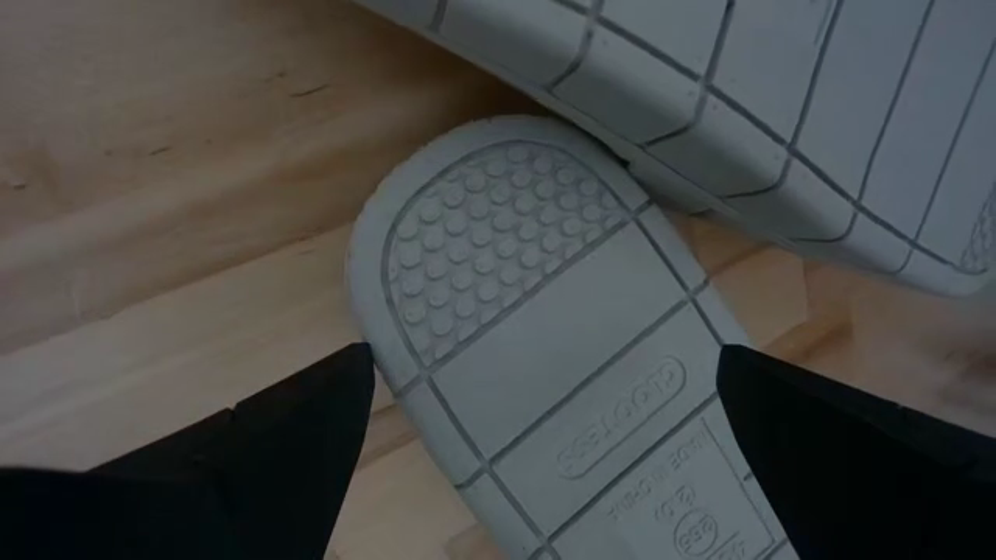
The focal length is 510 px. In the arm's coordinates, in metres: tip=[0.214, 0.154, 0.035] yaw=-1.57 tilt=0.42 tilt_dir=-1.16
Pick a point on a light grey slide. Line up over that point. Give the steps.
Light grey slide: pixel (548, 324)
Spot straight below the gripper: (535, 363)
Gap right in the picture ≈ 0.004 m
Gap up in the picture ≈ 0.009 m
Picture right, in the arm's axes = (cos(yaw), sin(yaw)) = (cos(-1.57), sin(-1.57)) = (0.001, -1.000)
Picture up, in the arm's axes = (-sin(yaw), cos(yaw)) = (1.000, 0.001)
Move = gap right × picture right + gap up × picture up = 0.004 × (0.001, -1.000) + 0.009 × (1.000, 0.001) = (0.009, -0.004) m
Goal = tip + move = (0.214, 0.154) + (0.009, -0.004) = (0.223, 0.150) m
Length of the move = √(0.009² + (-0.004)²) = 0.010 m
Already lined up (within 0.02 m)? 0.010 < 0.02, so yes
